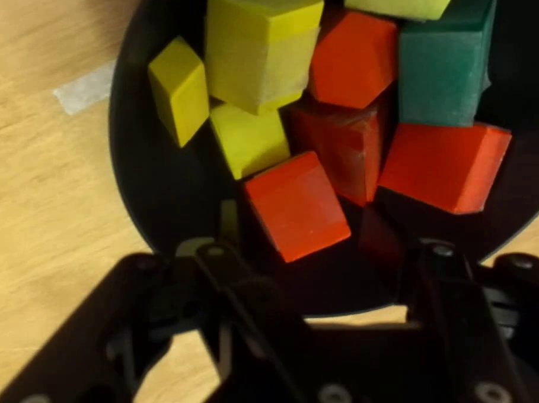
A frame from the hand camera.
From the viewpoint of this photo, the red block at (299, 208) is 0.18 meters away.
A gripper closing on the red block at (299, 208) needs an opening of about 0.03 meters.
